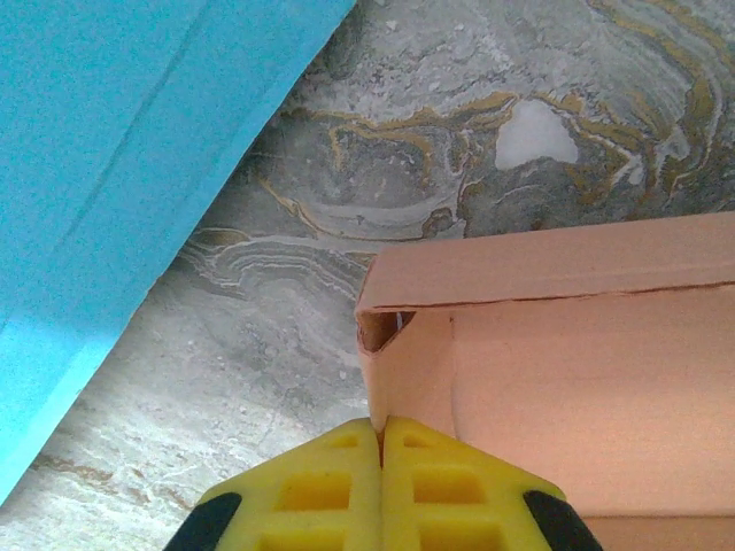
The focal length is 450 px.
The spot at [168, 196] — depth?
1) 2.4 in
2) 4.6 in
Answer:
2) 4.6 in
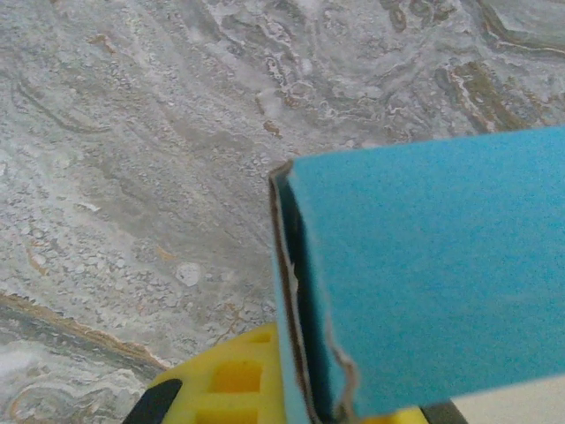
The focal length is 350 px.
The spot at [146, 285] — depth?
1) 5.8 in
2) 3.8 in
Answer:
1) 5.8 in
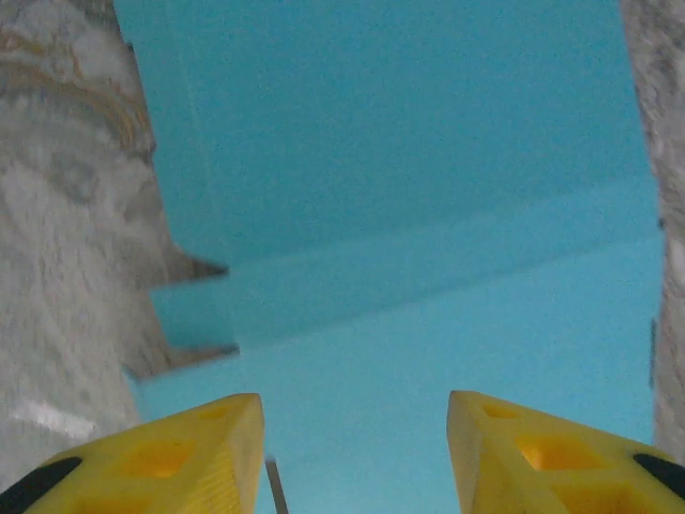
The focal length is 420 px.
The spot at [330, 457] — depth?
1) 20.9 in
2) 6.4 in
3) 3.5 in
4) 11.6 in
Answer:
2) 6.4 in
